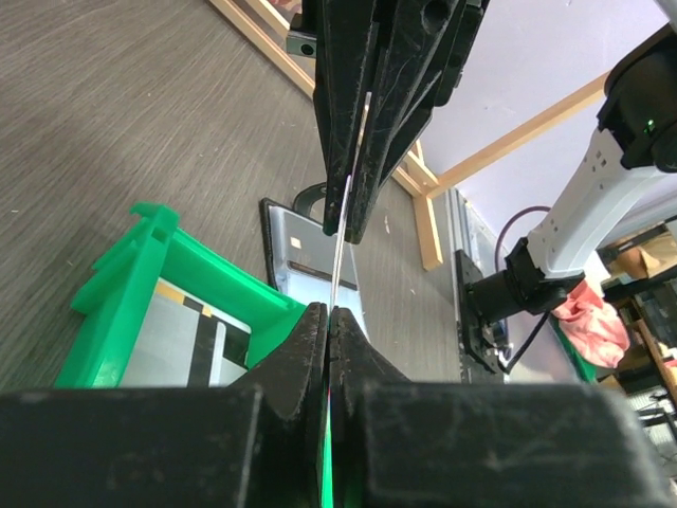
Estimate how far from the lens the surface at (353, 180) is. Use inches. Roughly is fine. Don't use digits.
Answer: Six inches
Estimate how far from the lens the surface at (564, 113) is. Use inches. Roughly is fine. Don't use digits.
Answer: Twenty-two inches
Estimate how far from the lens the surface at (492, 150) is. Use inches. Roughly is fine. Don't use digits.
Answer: Twenty-four inches
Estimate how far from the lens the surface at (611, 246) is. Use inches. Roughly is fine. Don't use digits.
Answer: Fifty-eight inches
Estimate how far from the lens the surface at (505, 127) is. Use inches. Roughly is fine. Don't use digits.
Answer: Thirty-two inches
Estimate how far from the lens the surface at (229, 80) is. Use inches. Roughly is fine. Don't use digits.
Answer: Seventeen inches
